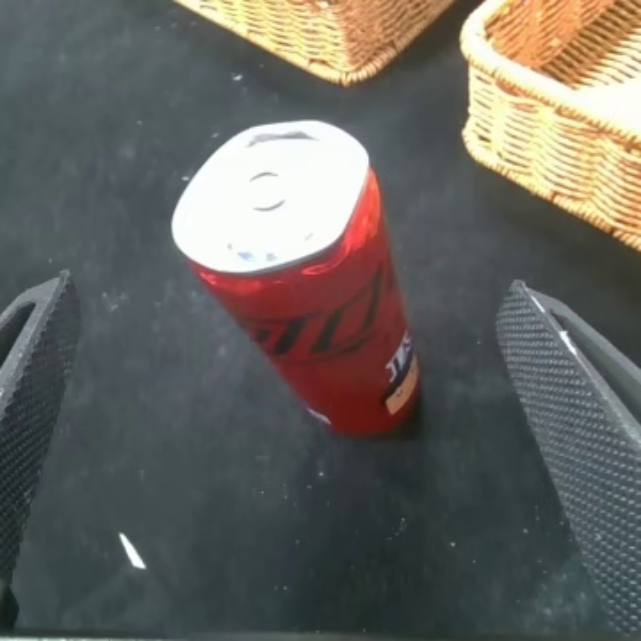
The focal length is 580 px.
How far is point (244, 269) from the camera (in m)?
0.154
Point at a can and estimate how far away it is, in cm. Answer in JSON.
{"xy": [278, 214], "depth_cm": 15.7}
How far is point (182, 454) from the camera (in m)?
0.295
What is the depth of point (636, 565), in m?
0.081
